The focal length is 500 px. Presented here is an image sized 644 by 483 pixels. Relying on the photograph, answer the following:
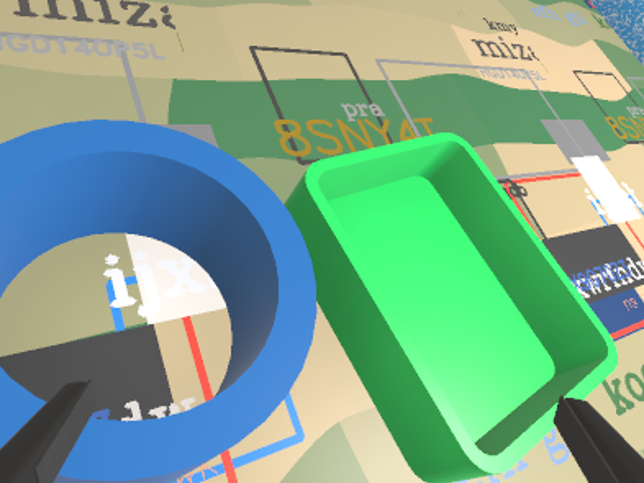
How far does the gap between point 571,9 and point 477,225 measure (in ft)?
1.237

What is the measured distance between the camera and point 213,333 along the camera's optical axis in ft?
0.591

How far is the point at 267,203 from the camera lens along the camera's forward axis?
15.8 centimetres

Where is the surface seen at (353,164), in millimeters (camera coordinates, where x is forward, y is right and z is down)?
(208, 13, -32)

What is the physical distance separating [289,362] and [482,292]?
0.460 feet

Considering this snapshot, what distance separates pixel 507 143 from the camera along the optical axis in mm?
328

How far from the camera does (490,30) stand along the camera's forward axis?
1.320 feet

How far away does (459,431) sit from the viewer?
0.544 feet

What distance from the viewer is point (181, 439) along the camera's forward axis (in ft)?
0.373

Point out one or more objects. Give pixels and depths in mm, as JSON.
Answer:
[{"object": "tray", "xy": [448, 303], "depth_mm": 232}]

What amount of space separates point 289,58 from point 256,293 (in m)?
0.165

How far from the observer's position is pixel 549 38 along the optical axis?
444 mm

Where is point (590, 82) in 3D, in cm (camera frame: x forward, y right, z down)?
(43.3, 22.9, -13.6)

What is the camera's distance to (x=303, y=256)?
0.154 metres
